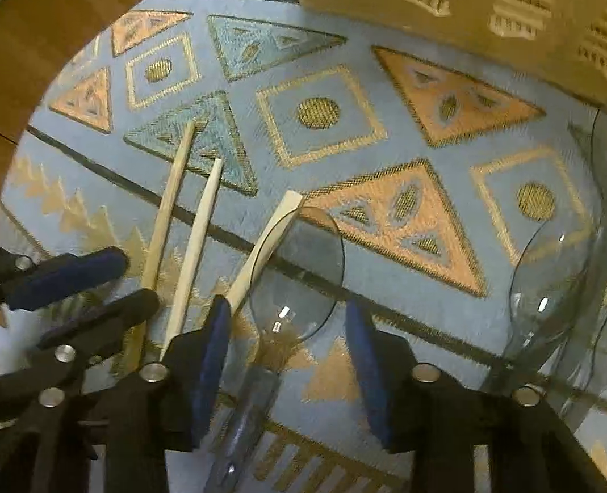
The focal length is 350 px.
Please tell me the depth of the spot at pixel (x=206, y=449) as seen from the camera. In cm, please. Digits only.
13.9
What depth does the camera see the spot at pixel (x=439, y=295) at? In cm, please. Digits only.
13.1
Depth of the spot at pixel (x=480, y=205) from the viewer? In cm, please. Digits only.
13.3
